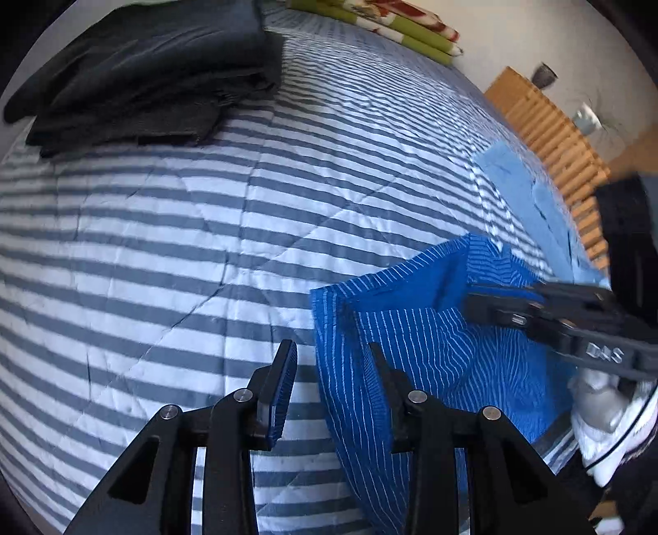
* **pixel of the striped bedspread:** (165, 254)
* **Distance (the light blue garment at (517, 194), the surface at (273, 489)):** 516 millimetres
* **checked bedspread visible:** no
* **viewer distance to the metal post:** can't see any metal post
